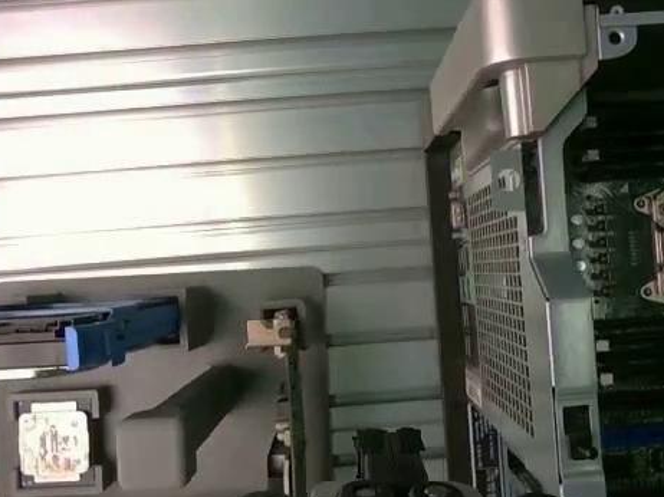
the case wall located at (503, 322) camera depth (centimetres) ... 26
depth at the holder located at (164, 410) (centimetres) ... 24
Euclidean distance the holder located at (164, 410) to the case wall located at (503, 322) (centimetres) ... 16
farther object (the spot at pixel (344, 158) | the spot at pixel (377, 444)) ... spot at pixel (344, 158)
